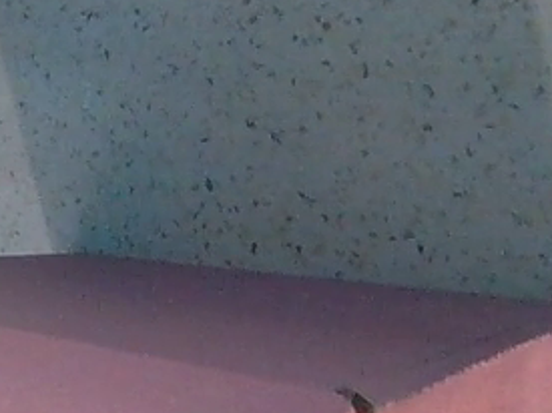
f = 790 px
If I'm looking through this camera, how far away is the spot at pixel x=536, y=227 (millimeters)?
217 mm
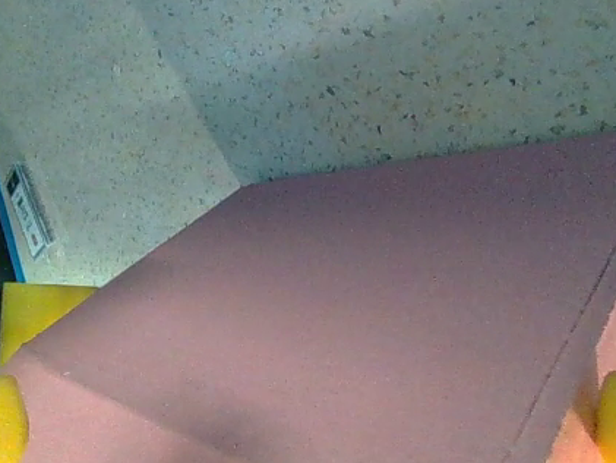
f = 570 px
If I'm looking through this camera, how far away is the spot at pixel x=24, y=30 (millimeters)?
465 mm
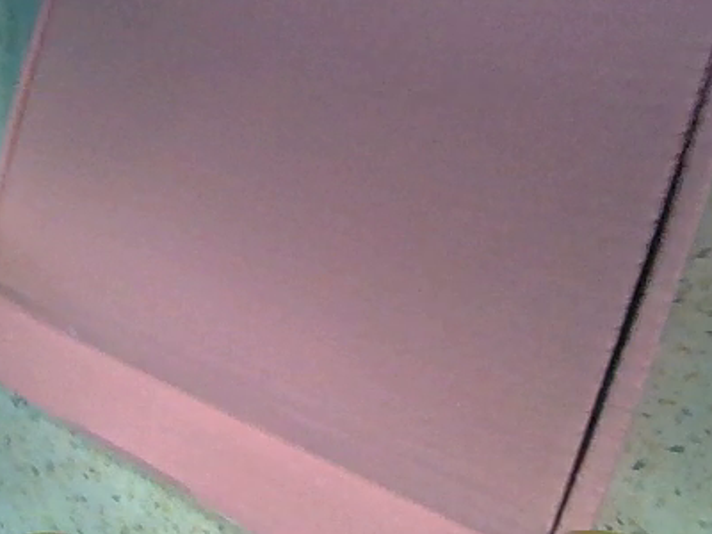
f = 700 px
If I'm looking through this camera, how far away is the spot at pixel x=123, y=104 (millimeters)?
198 mm
